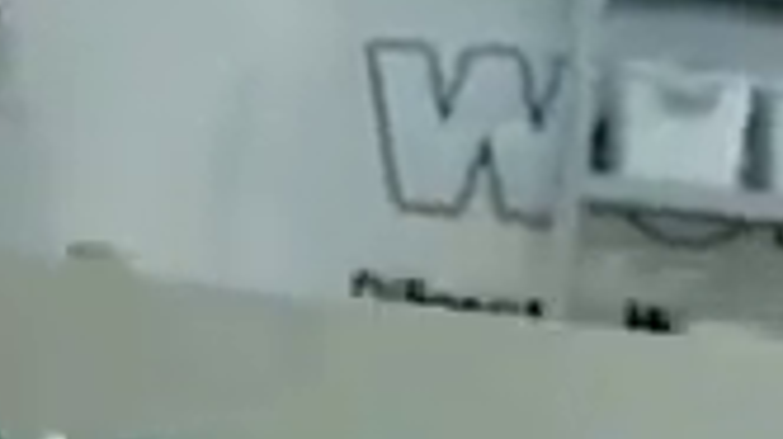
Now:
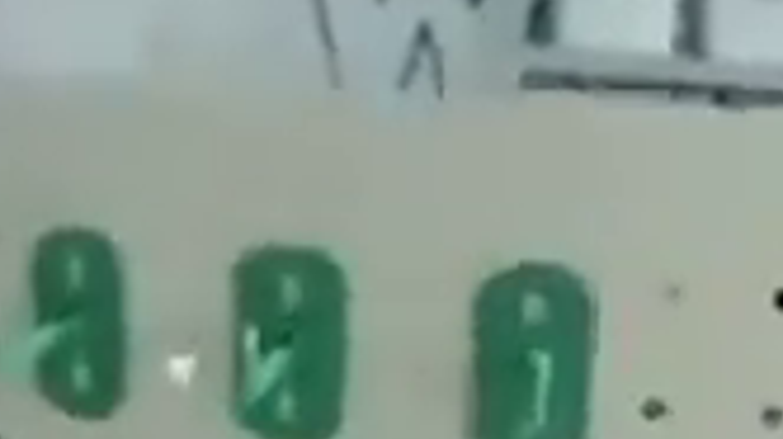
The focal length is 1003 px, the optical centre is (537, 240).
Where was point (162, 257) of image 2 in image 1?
out of view
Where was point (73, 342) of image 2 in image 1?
out of view
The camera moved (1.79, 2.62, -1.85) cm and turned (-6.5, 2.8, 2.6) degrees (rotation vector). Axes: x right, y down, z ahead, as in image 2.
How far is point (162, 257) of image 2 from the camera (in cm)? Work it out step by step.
Same point in image 1: out of view, so can't triangulate
Depth ~ 21.0 cm
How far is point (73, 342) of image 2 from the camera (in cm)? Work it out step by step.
Same point in image 1: out of view, so can't triangulate
Depth ~ 21.2 cm
